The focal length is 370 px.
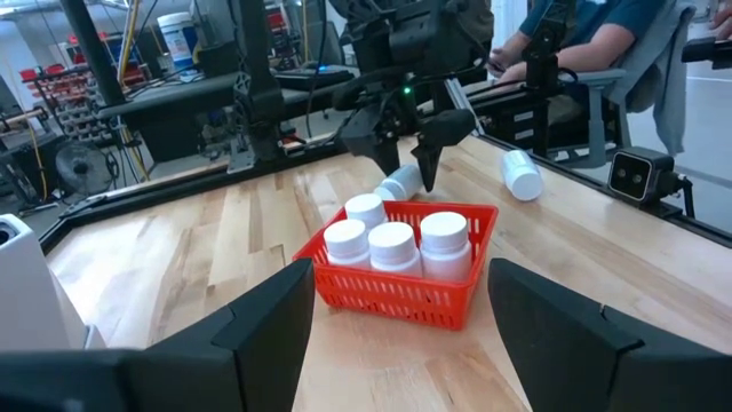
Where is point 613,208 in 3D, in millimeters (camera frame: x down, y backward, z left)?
(-1, -385, -256)

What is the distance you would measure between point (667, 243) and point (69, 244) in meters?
0.788

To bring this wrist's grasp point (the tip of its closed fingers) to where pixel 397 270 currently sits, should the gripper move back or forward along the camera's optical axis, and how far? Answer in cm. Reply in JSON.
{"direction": "forward", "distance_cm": 17.3}

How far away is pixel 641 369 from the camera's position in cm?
5.4

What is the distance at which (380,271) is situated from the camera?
0.925 ft

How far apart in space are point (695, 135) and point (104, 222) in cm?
274.3

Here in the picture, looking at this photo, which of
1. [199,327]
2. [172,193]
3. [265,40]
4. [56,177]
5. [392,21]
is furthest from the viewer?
[56,177]

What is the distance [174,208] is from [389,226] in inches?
19.12

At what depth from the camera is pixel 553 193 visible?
17.14 inches

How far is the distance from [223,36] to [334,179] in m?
0.973

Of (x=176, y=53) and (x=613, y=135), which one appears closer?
(x=176, y=53)

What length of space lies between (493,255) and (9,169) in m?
4.173

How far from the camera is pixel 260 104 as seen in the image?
62.8 centimetres

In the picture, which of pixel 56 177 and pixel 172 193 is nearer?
pixel 172 193

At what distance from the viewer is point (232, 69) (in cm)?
118.6

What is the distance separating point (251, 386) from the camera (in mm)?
64

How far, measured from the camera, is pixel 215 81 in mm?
1018

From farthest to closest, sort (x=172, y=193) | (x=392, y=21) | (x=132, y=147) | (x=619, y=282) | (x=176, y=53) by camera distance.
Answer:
(x=176, y=53) → (x=132, y=147) → (x=172, y=193) → (x=392, y=21) → (x=619, y=282)

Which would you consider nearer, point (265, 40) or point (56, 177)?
point (265, 40)

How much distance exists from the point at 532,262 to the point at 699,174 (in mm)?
2347

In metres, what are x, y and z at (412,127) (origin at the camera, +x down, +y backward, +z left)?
(-0.100, -0.450, -0.052)

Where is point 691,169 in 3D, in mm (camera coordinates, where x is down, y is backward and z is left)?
(-225, -2068, -1819)

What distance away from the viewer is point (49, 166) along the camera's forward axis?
321.6 centimetres

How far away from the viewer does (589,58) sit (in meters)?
1.231

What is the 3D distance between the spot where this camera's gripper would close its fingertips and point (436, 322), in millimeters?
190

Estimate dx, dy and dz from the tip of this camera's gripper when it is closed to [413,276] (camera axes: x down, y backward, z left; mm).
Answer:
(33, -179, -24)

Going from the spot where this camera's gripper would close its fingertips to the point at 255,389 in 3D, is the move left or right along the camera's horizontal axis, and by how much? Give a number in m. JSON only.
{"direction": "left", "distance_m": 0.030}
